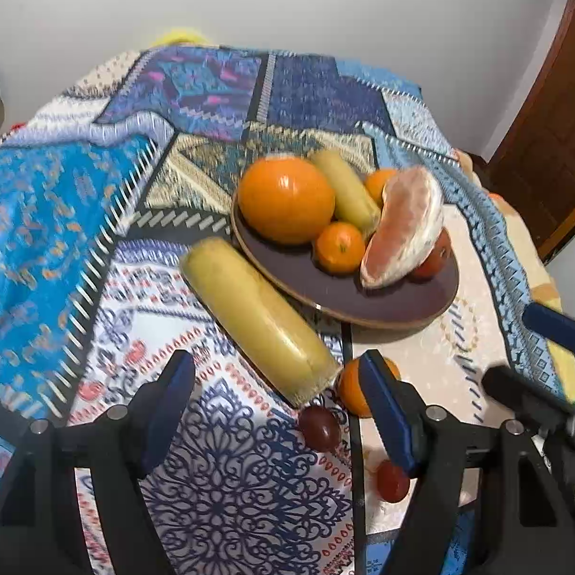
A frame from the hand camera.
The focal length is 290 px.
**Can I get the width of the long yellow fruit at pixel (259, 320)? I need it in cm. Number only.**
3.7

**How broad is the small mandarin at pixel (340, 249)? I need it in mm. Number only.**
33

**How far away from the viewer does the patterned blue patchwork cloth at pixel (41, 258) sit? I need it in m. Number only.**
0.163

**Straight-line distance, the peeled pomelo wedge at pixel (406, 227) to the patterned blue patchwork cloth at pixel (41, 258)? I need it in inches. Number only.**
10.1

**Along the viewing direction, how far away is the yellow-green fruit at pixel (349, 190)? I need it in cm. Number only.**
21.8

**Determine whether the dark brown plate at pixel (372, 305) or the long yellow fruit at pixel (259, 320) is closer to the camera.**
long yellow fruit

